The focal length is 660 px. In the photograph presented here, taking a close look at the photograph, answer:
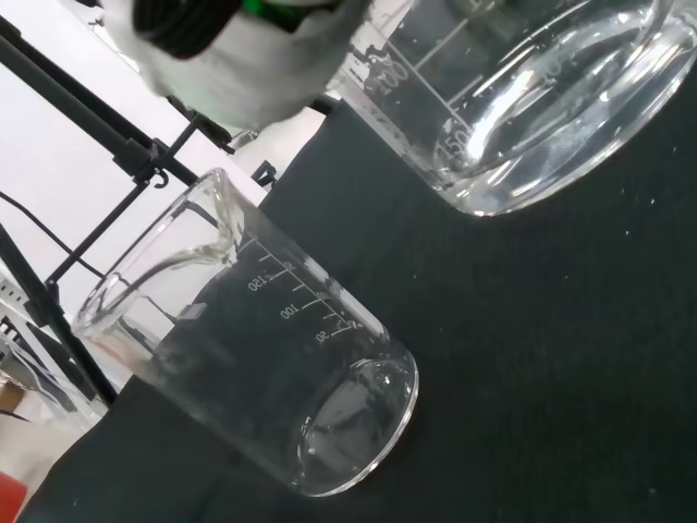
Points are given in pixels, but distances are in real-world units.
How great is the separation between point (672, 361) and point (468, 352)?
7.2 centimetres

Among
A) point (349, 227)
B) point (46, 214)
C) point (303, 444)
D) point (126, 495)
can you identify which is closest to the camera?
point (303, 444)

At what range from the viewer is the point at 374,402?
8.71 inches

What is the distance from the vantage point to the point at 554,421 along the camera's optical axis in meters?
0.181

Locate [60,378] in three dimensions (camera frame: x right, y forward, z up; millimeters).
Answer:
(-788, 1816, -316)

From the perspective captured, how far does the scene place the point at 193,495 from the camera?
0.295 meters

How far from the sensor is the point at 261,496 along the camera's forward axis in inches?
10.06

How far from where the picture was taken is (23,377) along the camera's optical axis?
2036 mm

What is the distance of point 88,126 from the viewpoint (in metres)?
0.715

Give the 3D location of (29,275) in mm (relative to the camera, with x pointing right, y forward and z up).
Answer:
(-289, 604, -12)

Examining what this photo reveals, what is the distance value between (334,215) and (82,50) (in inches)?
104.55

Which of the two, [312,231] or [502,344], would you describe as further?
[312,231]

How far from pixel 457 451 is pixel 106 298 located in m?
0.112

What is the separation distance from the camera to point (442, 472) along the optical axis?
197 mm

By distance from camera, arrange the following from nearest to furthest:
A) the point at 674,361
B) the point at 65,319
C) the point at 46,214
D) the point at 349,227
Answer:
the point at 674,361, the point at 349,227, the point at 65,319, the point at 46,214

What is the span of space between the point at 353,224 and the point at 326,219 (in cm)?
4.4

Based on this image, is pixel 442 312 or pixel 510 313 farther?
pixel 442 312

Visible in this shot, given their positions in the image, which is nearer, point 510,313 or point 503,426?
point 503,426

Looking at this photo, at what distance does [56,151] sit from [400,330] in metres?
2.448

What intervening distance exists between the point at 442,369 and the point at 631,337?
68mm

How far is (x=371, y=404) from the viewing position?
0.725 ft

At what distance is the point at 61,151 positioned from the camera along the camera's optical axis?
7.970ft

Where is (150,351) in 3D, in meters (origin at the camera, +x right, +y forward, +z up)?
(-0.057, 0.191, -0.026)
